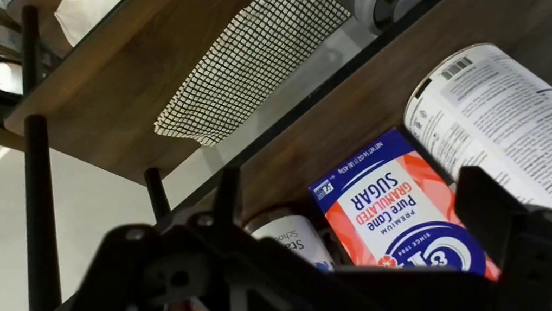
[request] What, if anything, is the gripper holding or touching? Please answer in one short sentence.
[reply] The gripper does not appear to be holding anything.
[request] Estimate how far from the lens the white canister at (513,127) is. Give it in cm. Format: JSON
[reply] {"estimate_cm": 27.1}
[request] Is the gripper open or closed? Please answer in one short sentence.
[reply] The gripper is open.
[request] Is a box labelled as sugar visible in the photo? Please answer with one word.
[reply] Yes
